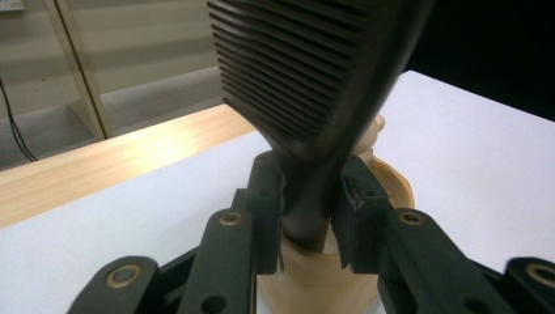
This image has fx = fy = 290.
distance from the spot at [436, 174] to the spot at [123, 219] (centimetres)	26.8
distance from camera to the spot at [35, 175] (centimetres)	25.5
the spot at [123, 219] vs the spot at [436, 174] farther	spot at [436, 174]
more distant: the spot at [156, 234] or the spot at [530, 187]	spot at [530, 187]
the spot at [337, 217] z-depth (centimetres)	8.8
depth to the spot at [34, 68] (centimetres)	99.5
